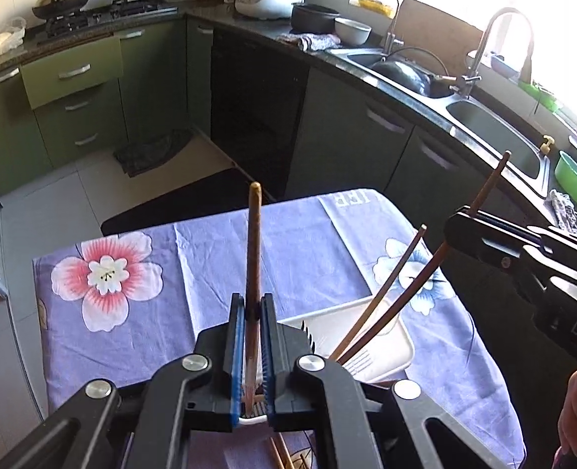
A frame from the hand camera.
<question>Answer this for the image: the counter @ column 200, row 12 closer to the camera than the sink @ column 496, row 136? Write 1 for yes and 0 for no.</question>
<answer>0</answer>
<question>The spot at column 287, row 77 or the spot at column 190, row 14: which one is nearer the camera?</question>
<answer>spot at column 287, row 77</answer>
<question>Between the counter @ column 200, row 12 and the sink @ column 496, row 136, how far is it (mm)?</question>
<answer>1442</answer>
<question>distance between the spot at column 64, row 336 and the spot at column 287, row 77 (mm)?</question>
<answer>1019</answer>
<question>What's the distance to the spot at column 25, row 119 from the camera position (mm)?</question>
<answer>983</answer>
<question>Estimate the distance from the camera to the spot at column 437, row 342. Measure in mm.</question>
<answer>392</answer>
